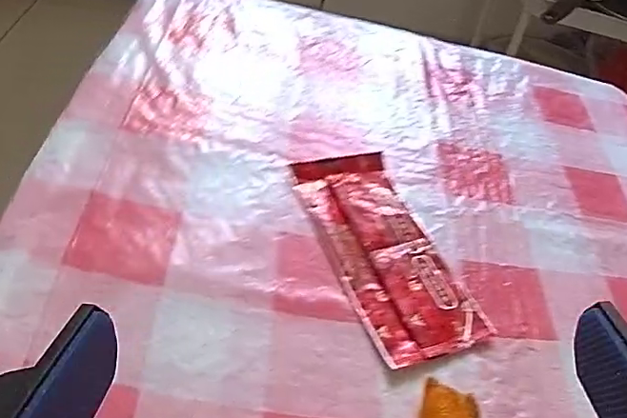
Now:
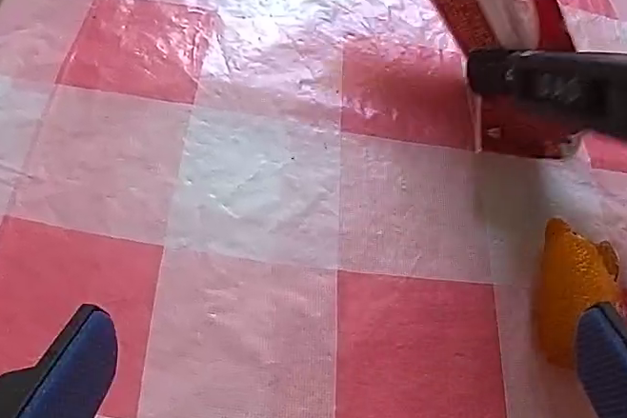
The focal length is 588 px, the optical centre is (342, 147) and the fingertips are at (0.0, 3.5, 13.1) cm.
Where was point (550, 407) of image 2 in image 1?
out of view
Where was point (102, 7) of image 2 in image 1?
[95, 204]
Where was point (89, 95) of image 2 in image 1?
[86, 275]
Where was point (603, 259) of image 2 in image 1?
[466, 406]
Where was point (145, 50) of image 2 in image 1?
[127, 242]
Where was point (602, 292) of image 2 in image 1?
out of view
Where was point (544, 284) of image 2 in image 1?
out of view
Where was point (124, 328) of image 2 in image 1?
out of view
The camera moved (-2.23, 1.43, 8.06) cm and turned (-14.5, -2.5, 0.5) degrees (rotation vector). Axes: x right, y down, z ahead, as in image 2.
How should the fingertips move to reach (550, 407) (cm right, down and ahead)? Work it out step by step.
In image 1: out of view, so can't triangulate
Estimated depth ≈ 17.2 cm
Right of the camera ≈ 6.9 cm
Down from the camera ≈ 8.6 cm
Offset = (right, down, depth) - fingertips = (6.9, 8.6, 17.2) - (0.0, 3.5, 13.1) = (6.9, 5.1, 4.1) cm
Between the fingers? no
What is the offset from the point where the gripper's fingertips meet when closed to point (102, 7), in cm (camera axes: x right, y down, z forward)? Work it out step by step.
In image 1: (95, 204)
Lens distortion: too large to triangulate
Estimated depth ≈ 23.4 cm
Right of the camera ≈ -10.4 cm
Down from the camera ≈ -6.1 cm
Offset = (right, down, depth) - fingertips = (-10.4, -6.1, 23.4) - (0.0, 3.5, 13.1) = (-10.4, -9.6, 10.3) cm
Between the fingers? no
